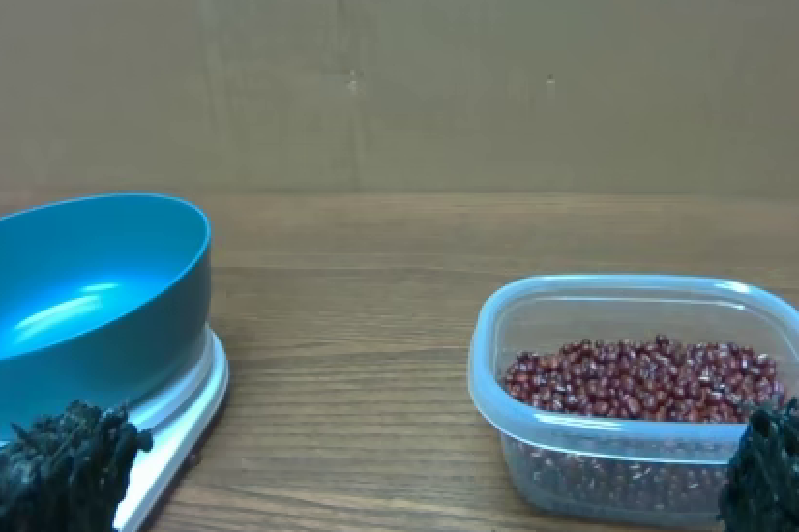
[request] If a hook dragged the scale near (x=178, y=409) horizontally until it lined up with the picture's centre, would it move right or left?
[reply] right
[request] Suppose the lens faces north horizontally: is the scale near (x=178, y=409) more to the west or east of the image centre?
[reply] west
